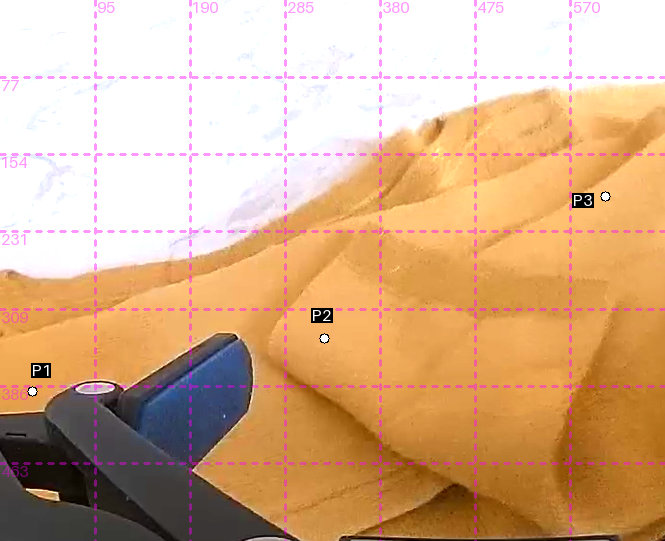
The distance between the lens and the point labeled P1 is 22 centimeters.
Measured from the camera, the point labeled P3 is 20 centimeters away.
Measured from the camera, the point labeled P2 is 19 centimeters away.
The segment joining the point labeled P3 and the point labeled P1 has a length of 19 centimeters.
